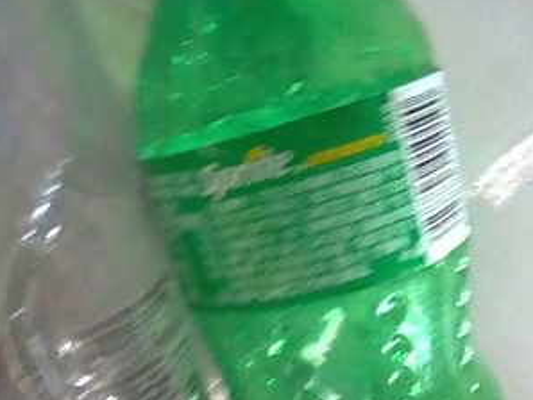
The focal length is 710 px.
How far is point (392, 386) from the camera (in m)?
0.132
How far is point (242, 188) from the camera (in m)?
0.120
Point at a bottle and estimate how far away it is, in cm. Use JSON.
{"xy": [297, 158], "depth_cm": 11.7}
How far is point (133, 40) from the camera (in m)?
0.165
